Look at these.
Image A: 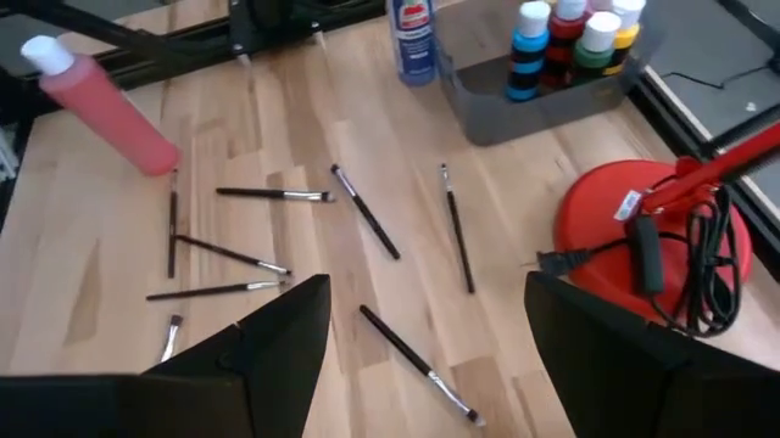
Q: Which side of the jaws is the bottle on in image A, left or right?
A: left
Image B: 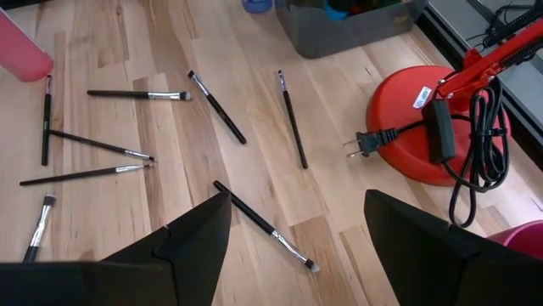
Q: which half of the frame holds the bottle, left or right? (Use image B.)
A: left
